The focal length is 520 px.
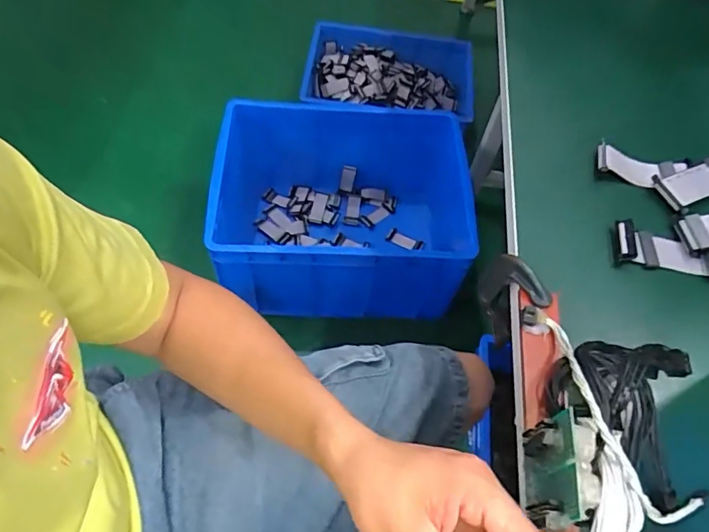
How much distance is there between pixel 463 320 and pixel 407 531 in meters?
1.094

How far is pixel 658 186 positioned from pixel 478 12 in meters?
2.136

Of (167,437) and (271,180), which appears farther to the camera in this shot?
(271,180)

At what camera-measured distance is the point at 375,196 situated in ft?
4.811

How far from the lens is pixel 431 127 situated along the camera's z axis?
124.5 centimetres

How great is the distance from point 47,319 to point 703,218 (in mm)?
537

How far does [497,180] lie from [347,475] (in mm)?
1212

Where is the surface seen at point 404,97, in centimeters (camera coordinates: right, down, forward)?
(15.6, -52.8, 161.4)

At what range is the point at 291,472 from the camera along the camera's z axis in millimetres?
495

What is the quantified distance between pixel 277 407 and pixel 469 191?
40.35 inches

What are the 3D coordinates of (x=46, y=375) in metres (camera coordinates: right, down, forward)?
(-0.180, 0.064, 0.301)

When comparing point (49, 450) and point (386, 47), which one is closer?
point (49, 450)

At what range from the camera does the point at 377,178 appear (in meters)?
1.410

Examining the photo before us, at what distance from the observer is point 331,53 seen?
169.5 centimetres

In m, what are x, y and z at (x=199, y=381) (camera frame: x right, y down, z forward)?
(-0.136, 0.101, 0.452)

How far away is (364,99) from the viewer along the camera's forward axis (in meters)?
1.521

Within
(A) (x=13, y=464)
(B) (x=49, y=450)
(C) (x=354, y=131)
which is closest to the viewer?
(A) (x=13, y=464)

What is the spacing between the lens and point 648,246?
473mm

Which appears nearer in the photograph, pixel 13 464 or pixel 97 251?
pixel 13 464

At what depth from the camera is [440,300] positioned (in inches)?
46.71

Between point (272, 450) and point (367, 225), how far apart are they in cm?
98.3

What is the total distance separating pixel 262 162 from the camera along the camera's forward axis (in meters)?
1.393

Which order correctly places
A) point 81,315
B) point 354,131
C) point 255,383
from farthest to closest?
point 354,131, point 255,383, point 81,315
